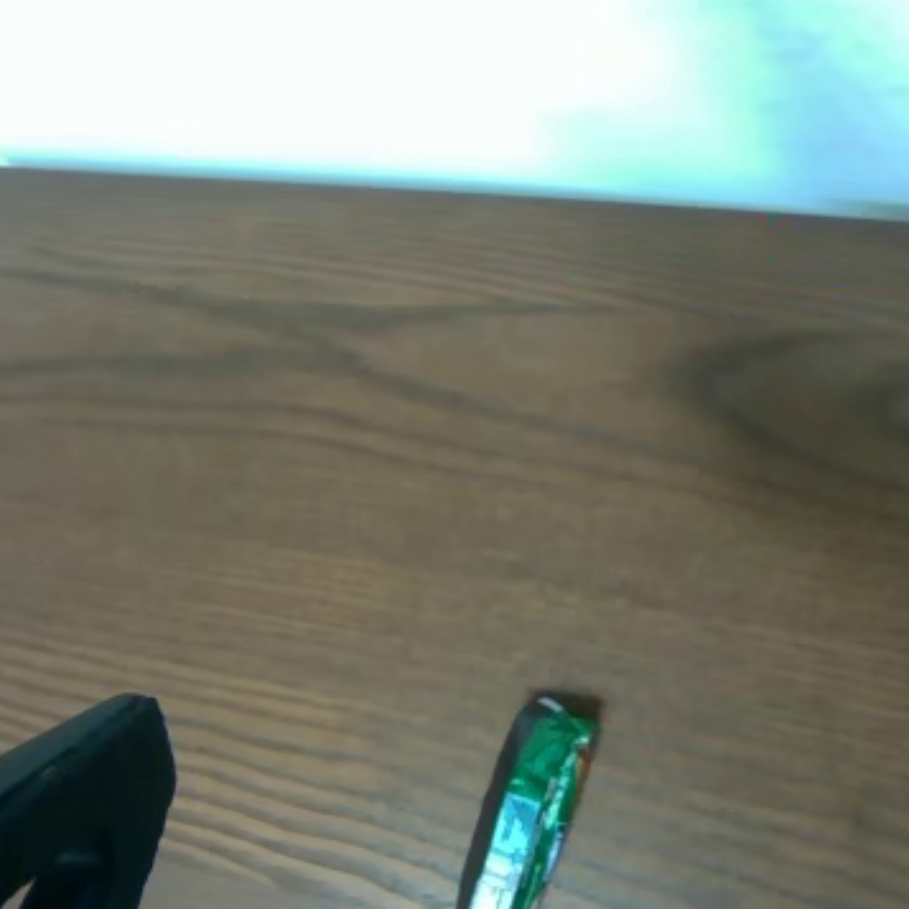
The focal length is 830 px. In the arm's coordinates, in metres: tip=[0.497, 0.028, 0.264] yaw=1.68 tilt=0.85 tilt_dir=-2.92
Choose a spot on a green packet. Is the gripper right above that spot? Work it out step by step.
Green packet: at (543, 765)
Going straight down, the gripper lands at: (618, 775)
Offset right in the picture ≈ -0.028 m
Offset up in the picture ≈ 0.004 m
Picture right, in the arm's axes = (cos(yaw), sin(yaw)) = (cos(1.68), sin(1.68)) = (-0.109, 0.994)
Picture up, in the arm's axes = (-sin(yaw), cos(yaw)) = (-0.994, -0.109)
Move = offset right × picture right + offset up × picture up = -0.028 × (-0.109, 0.994) + 0.004 × (-0.994, -0.109) = (-0.001, -0.028) m
Target = tip + move = (0.497, 0.028) + (-0.001, -0.028) = (0.496, 0.000) m
Distance to move = √((-0.001)² + (-0.028)²) = 0.028 m
Lined up (within 0.02 m)? 0.028 ≥ 0.02, so no
